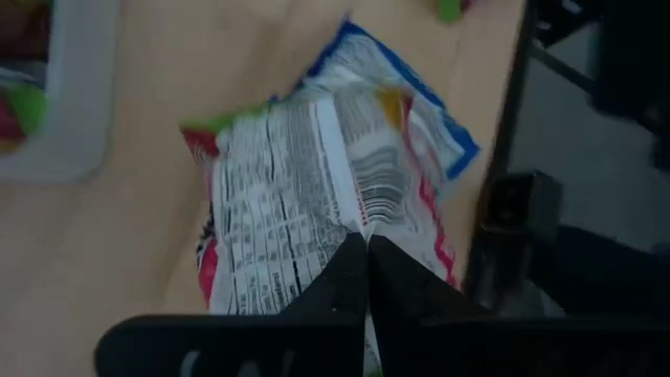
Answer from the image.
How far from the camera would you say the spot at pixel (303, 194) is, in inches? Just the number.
4.9
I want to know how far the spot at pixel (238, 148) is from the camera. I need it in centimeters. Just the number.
14.9
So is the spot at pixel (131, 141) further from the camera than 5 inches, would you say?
yes
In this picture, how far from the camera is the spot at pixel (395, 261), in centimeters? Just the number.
8.2
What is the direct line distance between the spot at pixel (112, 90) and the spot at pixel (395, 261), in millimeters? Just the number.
212
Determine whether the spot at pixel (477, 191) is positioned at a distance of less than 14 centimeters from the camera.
no
